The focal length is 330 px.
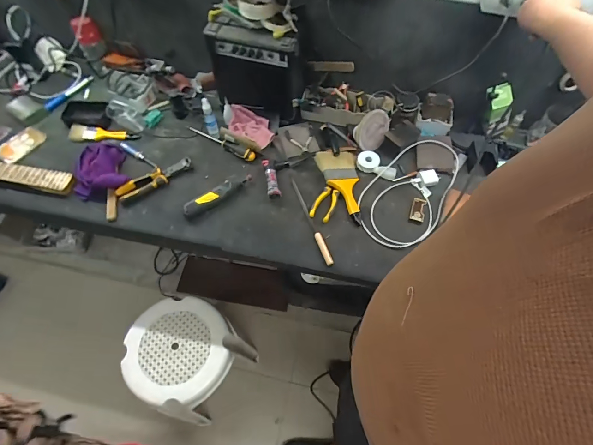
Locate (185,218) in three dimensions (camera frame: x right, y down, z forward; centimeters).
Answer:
(-28.5, -1.0, 83.7)

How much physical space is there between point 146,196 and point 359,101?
2.203 feet

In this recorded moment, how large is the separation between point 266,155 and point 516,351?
0.815 meters

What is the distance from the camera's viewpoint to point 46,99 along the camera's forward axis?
1.029 metres

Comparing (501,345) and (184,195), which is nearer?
(501,345)

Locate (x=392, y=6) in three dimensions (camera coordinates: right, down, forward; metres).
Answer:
(0.225, -0.509, 0.768)

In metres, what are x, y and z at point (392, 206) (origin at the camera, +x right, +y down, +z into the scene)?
(0.257, -0.044, 0.876)

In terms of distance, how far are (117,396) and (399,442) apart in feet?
4.832

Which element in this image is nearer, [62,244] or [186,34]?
[186,34]

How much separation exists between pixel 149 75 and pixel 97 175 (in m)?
0.376

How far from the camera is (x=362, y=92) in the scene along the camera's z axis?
3.259 ft

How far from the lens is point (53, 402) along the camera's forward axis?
1.306 metres

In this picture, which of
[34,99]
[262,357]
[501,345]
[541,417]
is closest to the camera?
[541,417]

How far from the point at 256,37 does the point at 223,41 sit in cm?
8.7

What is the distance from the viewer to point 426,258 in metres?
0.344

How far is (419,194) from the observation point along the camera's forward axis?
889mm

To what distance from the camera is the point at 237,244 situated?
31.98 inches

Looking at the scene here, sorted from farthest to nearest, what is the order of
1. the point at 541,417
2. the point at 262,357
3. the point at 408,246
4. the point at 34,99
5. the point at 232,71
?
the point at 262,357
the point at 34,99
the point at 232,71
the point at 408,246
the point at 541,417

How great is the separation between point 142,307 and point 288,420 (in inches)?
31.83

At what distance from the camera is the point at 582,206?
0.650 ft

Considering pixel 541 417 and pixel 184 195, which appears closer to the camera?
pixel 541 417

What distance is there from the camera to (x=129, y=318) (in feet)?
4.888

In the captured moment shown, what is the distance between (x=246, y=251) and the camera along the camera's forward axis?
807 mm
